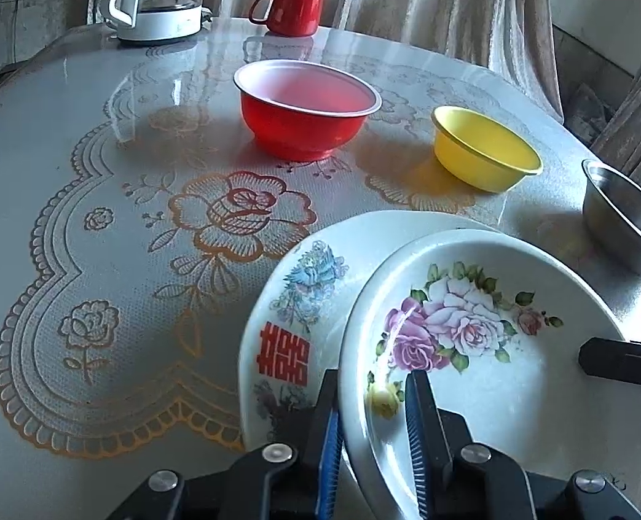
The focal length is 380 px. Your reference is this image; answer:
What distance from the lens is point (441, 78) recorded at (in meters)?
0.579

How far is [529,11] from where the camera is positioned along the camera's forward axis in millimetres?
1401

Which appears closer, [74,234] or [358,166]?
[74,234]

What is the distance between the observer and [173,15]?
0.422 m

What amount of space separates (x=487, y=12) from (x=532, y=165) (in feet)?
5.151

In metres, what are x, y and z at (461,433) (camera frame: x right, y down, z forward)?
(0.034, 0.044, 0.082)

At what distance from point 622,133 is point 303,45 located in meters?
2.271

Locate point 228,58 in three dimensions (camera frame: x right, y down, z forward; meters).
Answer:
(-0.129, -0.264, 0.437)

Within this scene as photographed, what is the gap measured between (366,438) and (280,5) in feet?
2.131

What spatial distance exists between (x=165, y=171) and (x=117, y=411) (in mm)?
171

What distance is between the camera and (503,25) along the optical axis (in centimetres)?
142.6

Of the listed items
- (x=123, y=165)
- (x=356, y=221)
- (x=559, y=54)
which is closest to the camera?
(x=356, y=221)

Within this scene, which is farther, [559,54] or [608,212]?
[559,54]

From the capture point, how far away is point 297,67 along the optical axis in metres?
0.306

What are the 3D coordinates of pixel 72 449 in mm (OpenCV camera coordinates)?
(-106, 74, 117)

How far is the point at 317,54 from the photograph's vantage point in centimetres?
51.0

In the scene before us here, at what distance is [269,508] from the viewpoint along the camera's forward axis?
0.062 meters

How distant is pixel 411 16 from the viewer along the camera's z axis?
4.771 ft

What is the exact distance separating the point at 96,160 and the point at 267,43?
0.378 metres

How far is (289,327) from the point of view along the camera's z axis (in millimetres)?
137

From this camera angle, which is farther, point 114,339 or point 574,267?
point 574,267

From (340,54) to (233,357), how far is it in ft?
1.727

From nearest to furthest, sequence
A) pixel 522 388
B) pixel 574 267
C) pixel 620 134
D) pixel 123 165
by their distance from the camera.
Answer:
pixel 522 388 < pixel 123 165 < pixel 574 267 < pixel 620 134
